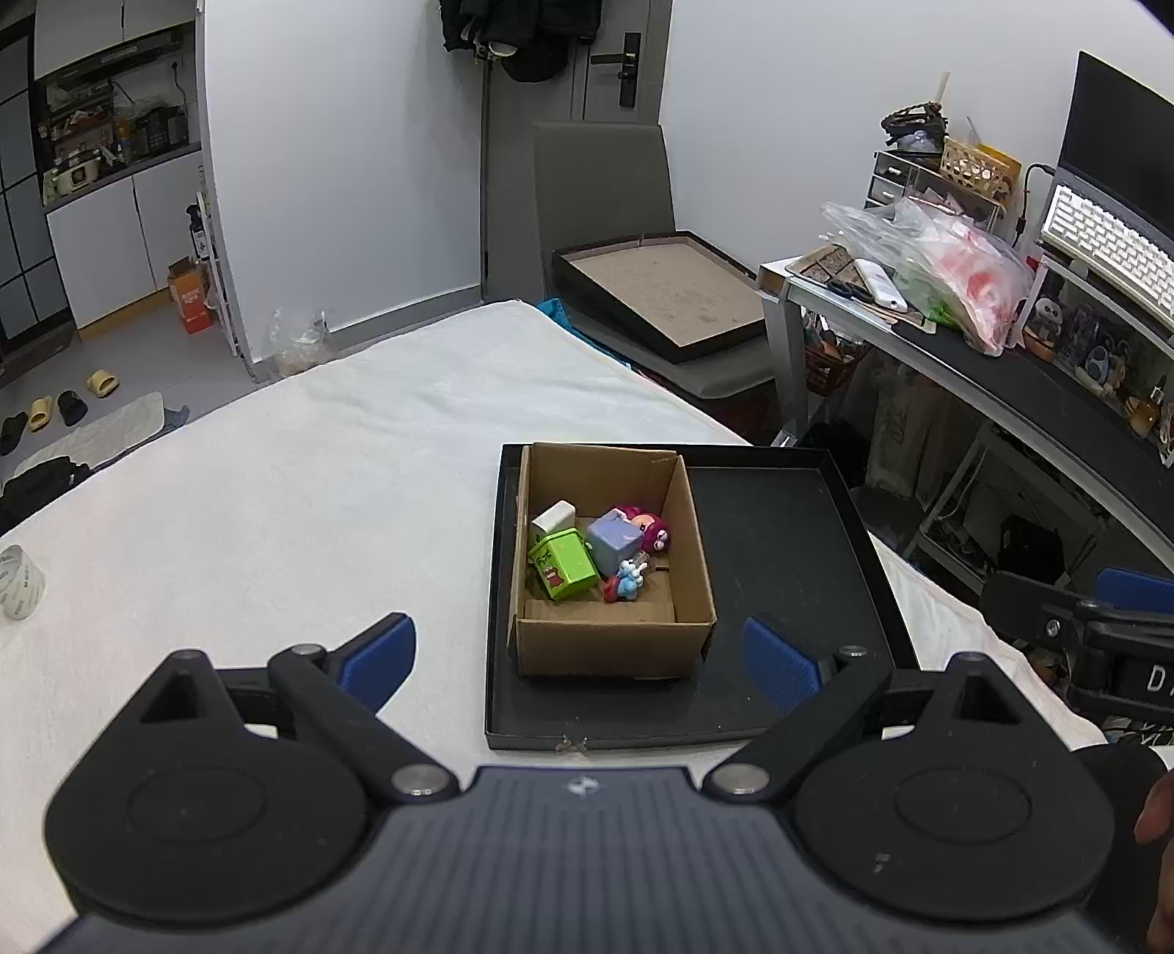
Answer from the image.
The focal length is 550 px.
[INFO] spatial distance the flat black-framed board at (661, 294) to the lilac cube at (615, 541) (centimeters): 64
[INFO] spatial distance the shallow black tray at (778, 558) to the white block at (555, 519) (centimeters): 23
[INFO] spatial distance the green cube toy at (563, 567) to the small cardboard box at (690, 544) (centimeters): 11
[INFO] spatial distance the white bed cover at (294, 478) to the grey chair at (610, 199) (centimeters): 81
